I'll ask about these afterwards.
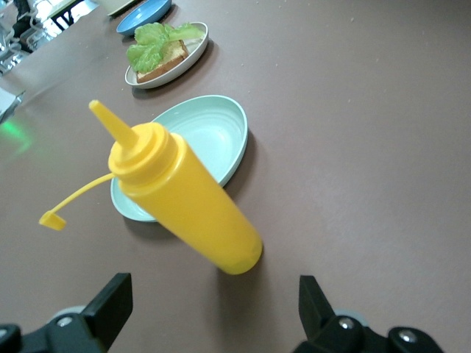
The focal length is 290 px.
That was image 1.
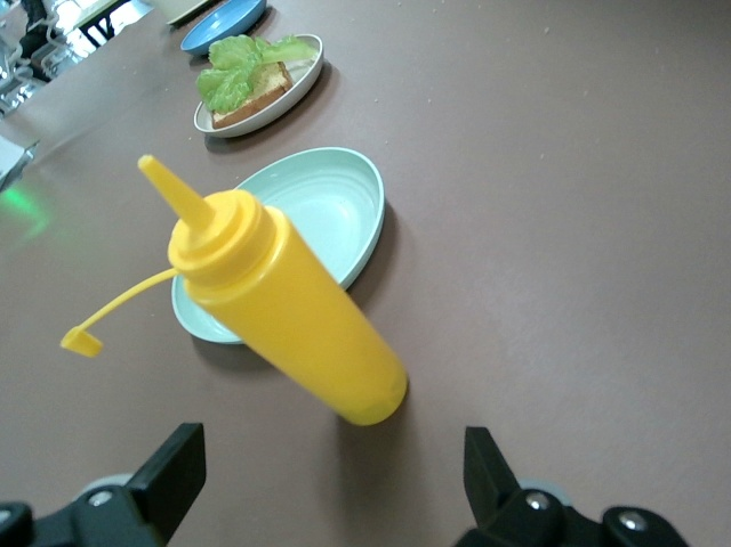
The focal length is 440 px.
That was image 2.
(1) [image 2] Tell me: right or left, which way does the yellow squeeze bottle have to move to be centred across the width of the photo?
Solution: Right.
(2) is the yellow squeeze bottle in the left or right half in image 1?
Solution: Left.
